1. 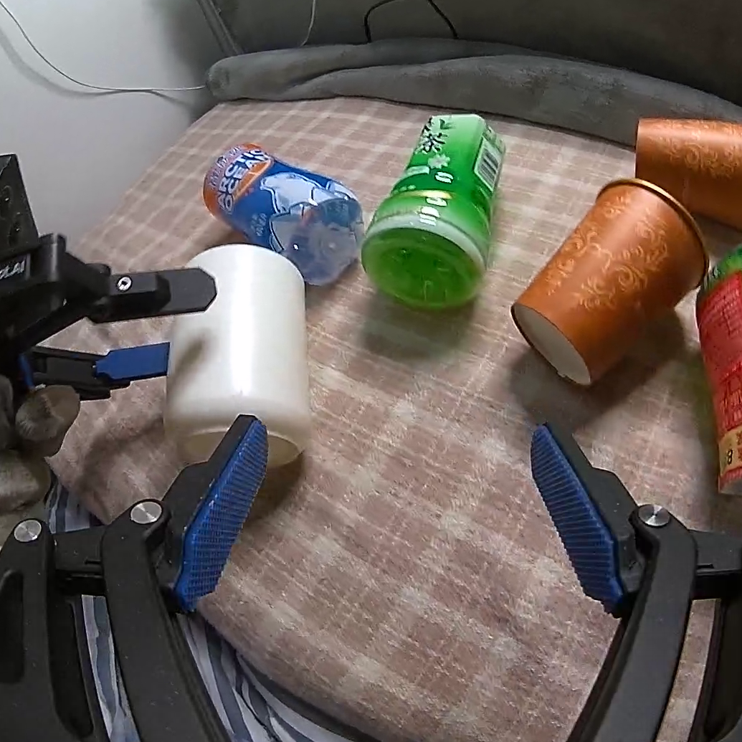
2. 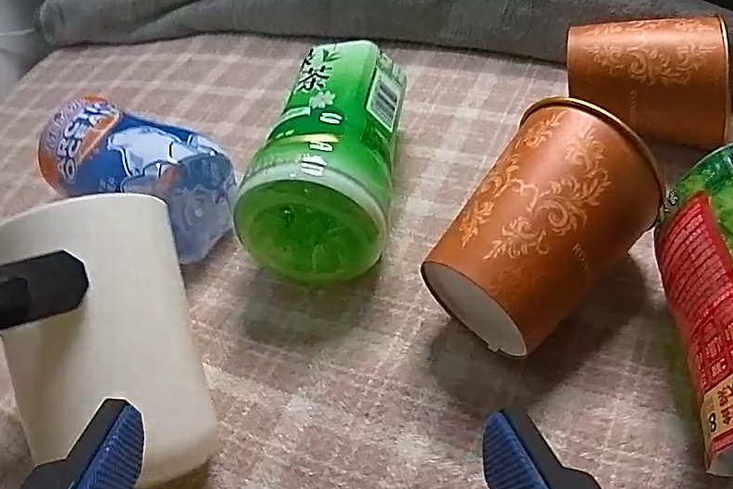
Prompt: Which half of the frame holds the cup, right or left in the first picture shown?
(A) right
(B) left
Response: (A)

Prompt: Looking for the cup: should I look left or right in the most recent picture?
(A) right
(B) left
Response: (B)

